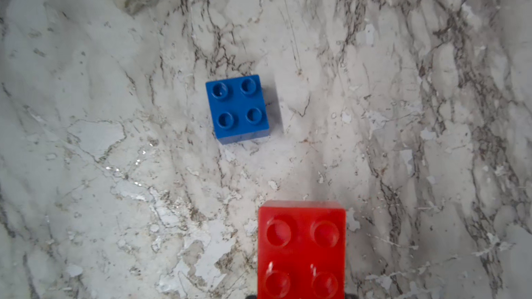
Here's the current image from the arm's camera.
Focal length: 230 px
- how far away is the blue brick from the camera in this shot
Roughly is fine. Use a full sentence.
- The camera sees the blue brick at a depth of 14 centimeters.
- What's the grasp width for the blue brick? Roughly is fine. Use a full sentence.
- The real width of the blue brick is roughly 3 centimeters.
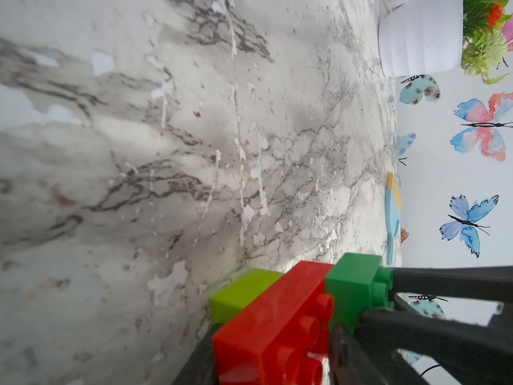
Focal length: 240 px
- how far away is the green brick at (242,291) from the camera in this shot
Roughly is fine. Use a full sentence.
- The camera sees the green brick at (242,291) at a depth of 10 centimeters.
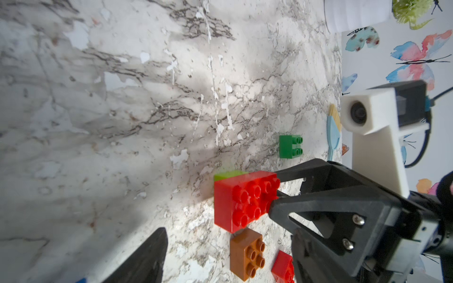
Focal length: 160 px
- how far away is the green brick at (290,143) from the camera in this shot
Roughly is fine. Use a full sentence.
- The camera sees the green brick at (290,143) at a depth of 22 centimeters.
